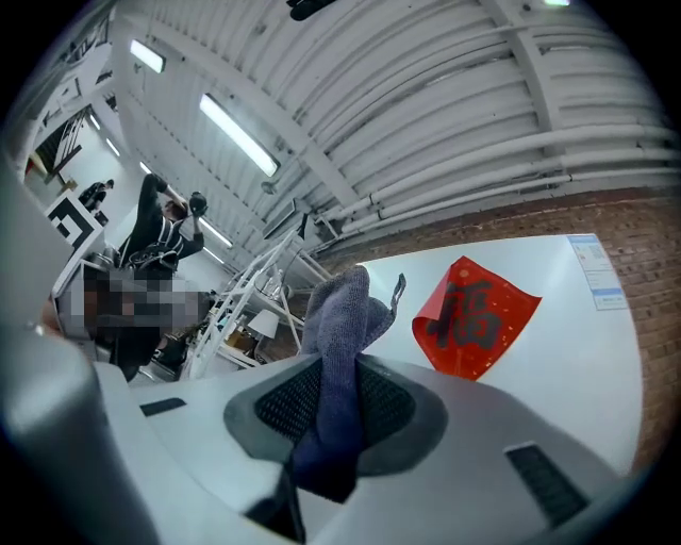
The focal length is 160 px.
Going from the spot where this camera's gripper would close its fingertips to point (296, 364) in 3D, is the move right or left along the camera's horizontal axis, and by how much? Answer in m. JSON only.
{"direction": "left", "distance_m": 0.019}

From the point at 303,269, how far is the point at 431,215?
1202mm

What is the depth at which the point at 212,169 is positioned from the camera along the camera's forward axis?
2.099 metres

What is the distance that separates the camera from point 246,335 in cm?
111.1

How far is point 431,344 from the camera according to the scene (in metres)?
0.182

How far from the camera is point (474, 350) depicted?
14.4cm

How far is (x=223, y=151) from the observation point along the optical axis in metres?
1.725

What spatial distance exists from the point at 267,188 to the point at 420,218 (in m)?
1.610

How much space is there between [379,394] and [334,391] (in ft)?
0.103

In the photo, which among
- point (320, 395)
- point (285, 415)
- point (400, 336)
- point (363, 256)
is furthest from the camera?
point (363, 256)

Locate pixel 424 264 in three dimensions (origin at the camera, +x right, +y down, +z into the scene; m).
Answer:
(0.159, -0.021, 0.278)

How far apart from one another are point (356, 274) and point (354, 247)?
1.757m

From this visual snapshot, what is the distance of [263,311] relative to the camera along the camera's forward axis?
3.638 ft

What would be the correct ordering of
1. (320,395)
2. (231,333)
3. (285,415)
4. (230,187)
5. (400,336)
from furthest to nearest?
(230,187)
(231,333)
(400,336)
(320,395)
(285,415)

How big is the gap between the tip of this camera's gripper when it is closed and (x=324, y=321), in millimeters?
21

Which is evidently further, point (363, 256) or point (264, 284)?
point (363, 256)

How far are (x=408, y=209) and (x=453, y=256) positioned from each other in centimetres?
111.6

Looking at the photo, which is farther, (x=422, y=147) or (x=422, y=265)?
(x=422, y=147)

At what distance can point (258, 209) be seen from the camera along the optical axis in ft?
8.554

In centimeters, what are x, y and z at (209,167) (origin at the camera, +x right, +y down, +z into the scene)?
(-229.7, -191.8, 206.5)

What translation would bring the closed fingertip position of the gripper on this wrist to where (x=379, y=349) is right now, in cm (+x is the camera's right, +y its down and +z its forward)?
(7.0, 6.3, 12.8)

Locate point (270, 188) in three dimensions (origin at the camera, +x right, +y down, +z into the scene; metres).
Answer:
(-0.743, -0.951, 1.561)

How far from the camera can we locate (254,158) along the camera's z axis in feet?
4.186

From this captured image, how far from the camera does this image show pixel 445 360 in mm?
160

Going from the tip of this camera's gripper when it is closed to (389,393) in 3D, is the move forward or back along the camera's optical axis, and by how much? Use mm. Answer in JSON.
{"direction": "back", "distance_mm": 36}

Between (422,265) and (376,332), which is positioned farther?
(422,265)

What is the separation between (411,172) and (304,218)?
1122 millimetres
